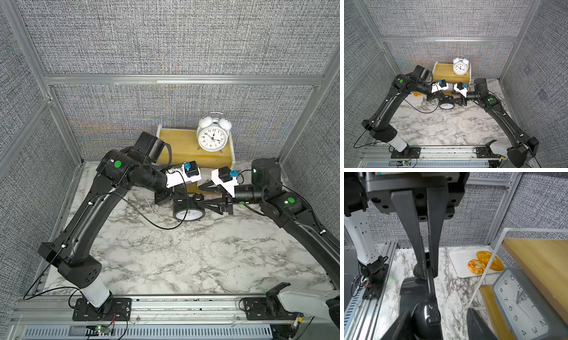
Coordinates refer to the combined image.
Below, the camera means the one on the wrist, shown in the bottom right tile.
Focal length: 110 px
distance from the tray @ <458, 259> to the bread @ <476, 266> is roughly 5.1 inches
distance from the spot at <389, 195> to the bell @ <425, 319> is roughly 4.0 inches
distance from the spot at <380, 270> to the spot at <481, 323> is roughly 21.4 inches
